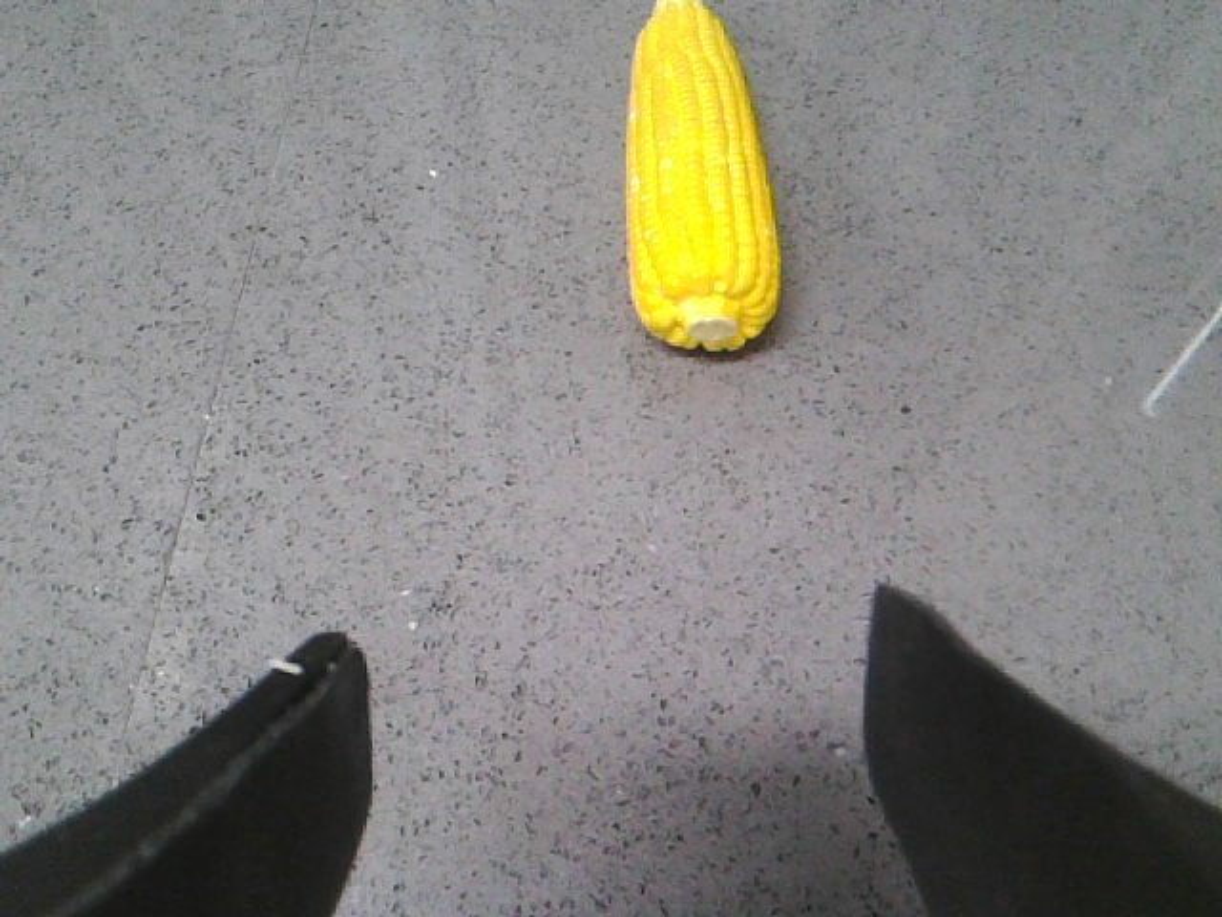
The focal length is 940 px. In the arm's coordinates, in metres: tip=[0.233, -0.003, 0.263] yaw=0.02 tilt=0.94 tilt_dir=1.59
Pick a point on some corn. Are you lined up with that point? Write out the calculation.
Corn: at (701, 224)
Spot straight below the gripper: (636, 887)
Error right in the picture ≈ 0.028 m
Error up in the picture ≈ 0.189 m
Picture right, in the arm's axes = (cos(yaw), sin(yaw)) = (cos(0.02), sin(0.02)) = (1.000, 0.020)
Picture up, in the arm's axes = (-sin(yaw), cos(yaw)) = (-0.020, 1.000)
Move = error right × picture right + error up × picture up = 0.028 × (1.000, 0.020) + 0.189 × (-0.020, 1.000) = (0.024, 0.190) m
Goal = tip + move = (0.233, -0.003) + (0.024, 0.190) = (0.257, 0.187) m
Distance to move = √(0.024² + 0.190²) = 0.192 m
Lined up (within 0.02 m)? 0.192 ≥ 0.02, so no
